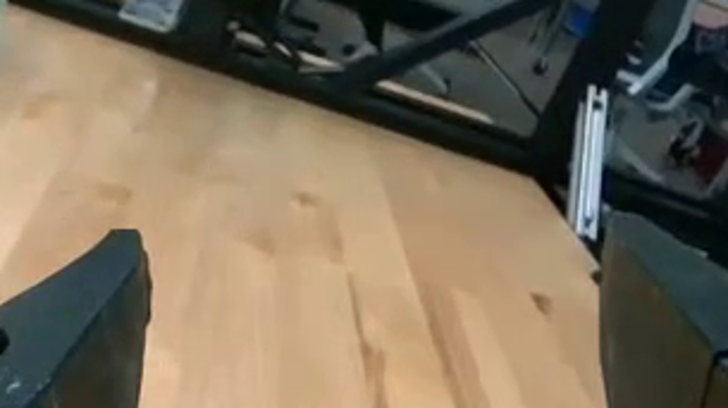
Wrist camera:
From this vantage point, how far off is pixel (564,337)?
51.2 cm
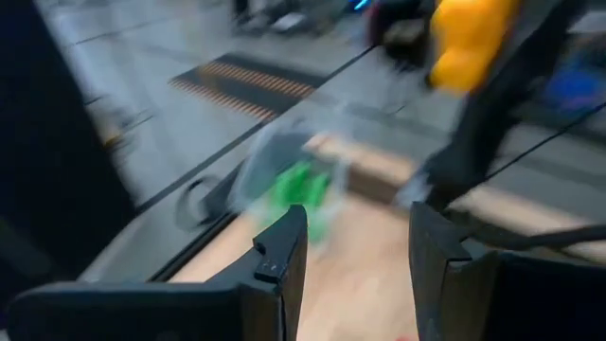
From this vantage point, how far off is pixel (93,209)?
147.0 cm
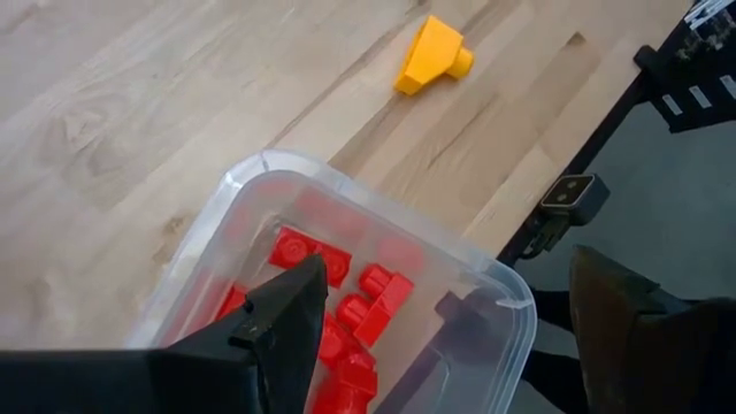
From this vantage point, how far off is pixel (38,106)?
27.6 cm
